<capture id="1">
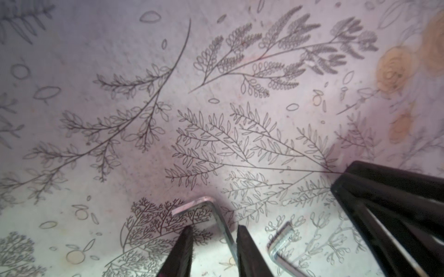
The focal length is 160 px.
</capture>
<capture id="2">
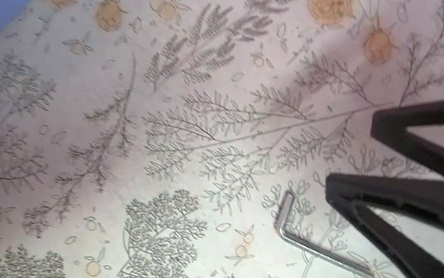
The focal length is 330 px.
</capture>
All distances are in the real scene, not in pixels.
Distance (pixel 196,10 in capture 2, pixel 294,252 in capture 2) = 156 millimeters
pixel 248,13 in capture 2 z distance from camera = 213 millimeters
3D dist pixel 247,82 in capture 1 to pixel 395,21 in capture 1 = 97 millimeters
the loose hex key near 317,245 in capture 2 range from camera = 218 millimeters
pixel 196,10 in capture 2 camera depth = 211 millimeters
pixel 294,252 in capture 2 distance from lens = 217 millimeters
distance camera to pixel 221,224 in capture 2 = 213 millimeters
